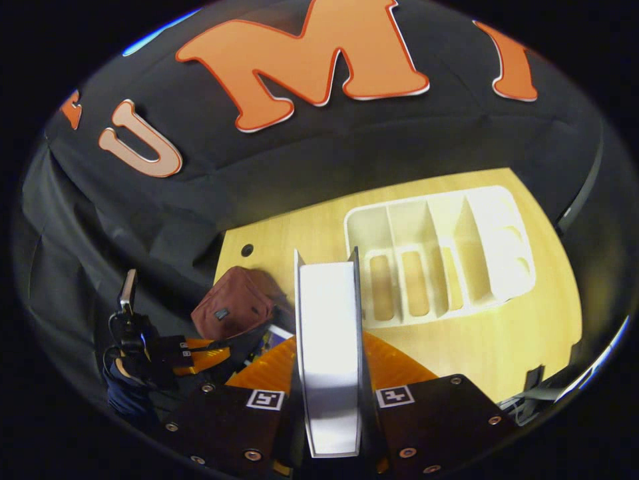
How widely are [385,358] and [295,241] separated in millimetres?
562

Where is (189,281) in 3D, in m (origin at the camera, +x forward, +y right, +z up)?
(0.723, -0.513, -0.179)

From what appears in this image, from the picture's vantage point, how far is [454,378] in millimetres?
59

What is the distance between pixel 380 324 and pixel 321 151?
1.448ft

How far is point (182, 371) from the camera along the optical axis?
0.211 m

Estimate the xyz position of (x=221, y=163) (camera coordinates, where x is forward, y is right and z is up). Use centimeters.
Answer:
(42.8, -22.3, 19.9)

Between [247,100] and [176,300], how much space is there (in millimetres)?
815

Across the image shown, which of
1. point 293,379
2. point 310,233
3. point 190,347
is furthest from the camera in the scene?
point 310,233

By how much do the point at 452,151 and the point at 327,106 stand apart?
12.66 inches

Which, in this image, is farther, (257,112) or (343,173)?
(343,173)

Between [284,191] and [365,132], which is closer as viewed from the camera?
[365,132]

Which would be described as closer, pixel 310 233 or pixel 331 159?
pixel 331 159

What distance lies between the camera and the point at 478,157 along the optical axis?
410 millimetres

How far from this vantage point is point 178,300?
701mm

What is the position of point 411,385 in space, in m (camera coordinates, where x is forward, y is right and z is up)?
(0.063, 0.038, -0.068)

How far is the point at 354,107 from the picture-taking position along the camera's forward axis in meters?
0.301

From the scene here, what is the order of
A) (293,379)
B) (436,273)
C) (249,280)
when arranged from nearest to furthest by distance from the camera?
(293,379) < (436,273) < (249,280)

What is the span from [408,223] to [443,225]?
89 millimetres

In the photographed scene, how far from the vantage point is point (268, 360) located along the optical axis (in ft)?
0.332

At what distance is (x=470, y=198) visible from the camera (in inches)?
12.91

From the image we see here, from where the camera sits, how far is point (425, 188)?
22.74 inches

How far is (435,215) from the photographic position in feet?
1.293

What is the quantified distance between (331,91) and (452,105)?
0.230 meters
